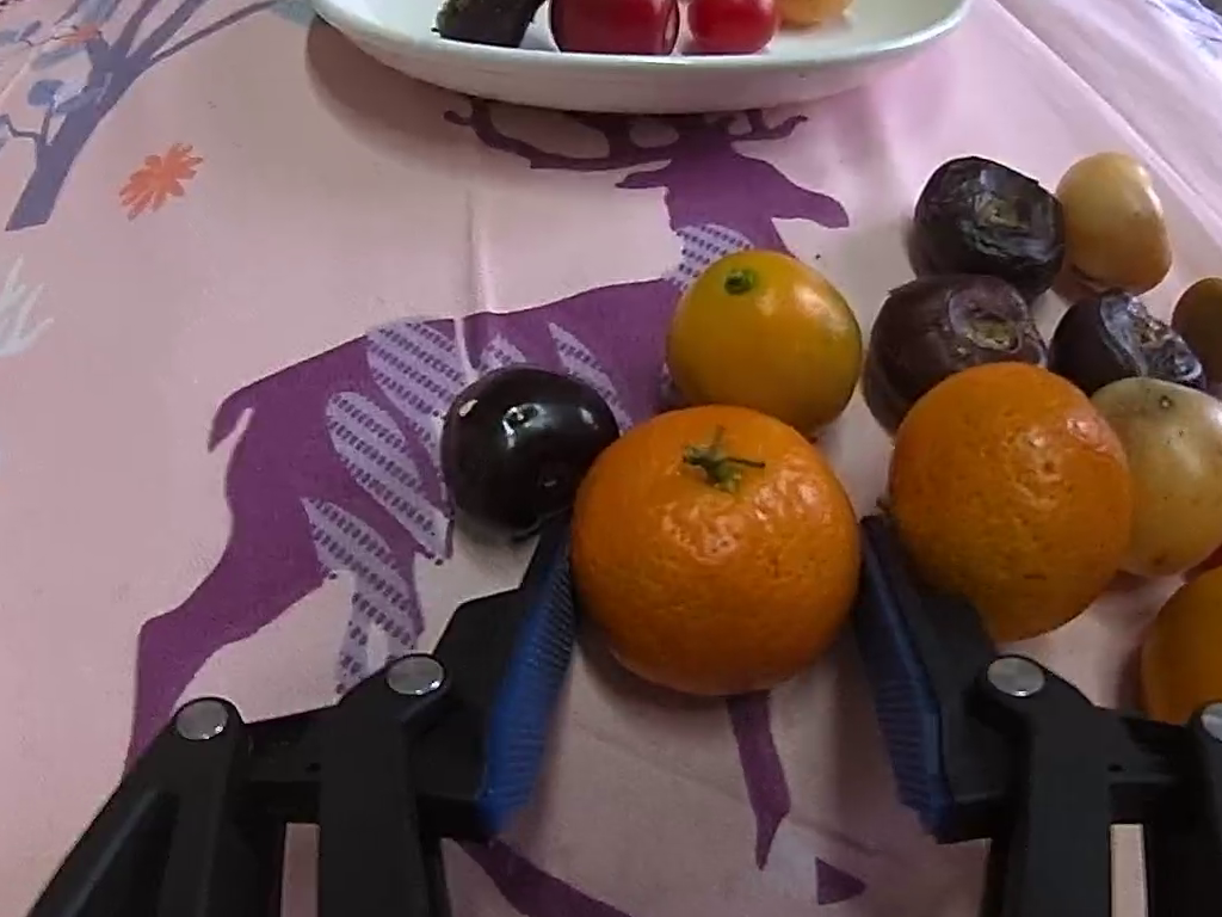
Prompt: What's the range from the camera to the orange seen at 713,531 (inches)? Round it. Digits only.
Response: 4

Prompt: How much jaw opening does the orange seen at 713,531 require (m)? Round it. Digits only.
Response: 0.04

